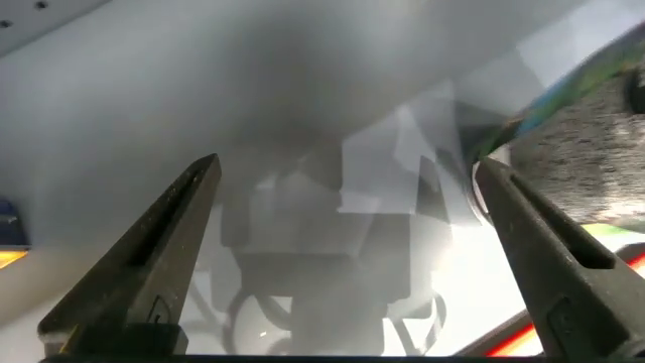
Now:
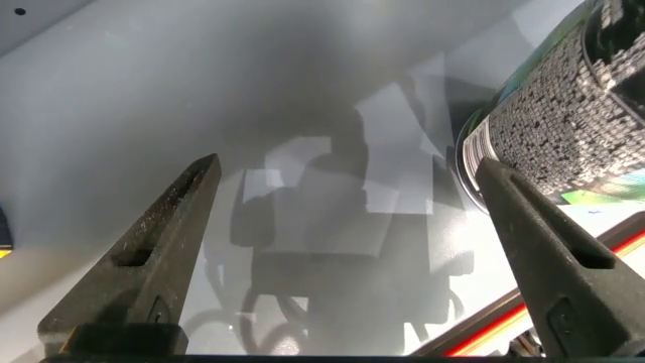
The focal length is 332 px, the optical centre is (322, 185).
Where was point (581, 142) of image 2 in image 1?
[608, 183]
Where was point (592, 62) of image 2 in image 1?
[629, 113]
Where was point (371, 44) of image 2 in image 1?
[385, 66]
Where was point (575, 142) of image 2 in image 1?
[603, 183]
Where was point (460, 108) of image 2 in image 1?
[469, 132]
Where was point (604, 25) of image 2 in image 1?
[643, 81]
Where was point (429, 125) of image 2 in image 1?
[441, 148]
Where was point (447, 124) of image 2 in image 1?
[458, 148]
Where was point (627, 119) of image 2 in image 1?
out of view
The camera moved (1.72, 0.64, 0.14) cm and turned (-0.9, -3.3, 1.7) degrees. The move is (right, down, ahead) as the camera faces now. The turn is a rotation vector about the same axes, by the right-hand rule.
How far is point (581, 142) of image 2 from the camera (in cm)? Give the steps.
In image 1: (608, 183)
Lens distortion: small
Corrected for the turn = (608, 183) rotated by (0.9, 3.3, -1.7) degrees = (643, 168)
Parallax in x = 643 − 581 = 62 px
Pixels from centre = 643 − 322 = 321 px
Depth = (focal length × move right − pixels from centre × move ahead) / parallax = (332 × 1.72 − 321 × 0.14) / 62 = (571.04 − 44.94) / 62 = 526.1 / 62 = 8.5 cm
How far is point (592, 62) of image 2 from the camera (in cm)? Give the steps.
In image 1: (629, 113)
Lens distortion: small
Corrected for the turn = (629, 113) rotated by (0.9, 3.3, -1.7) degrees = (665, 93)
Parallax in x = 665 − 592 = 73 px
Pixels from centre = 665 − 322 = 343 px
Depth = (focal length × move right − pixels from centre × move ahead) / parallax = (332 × 1.72 − 343 × 0.14) / 73 = (571.04 − 48.02) / 73 = 523.02 / 73 = 7.2 cm
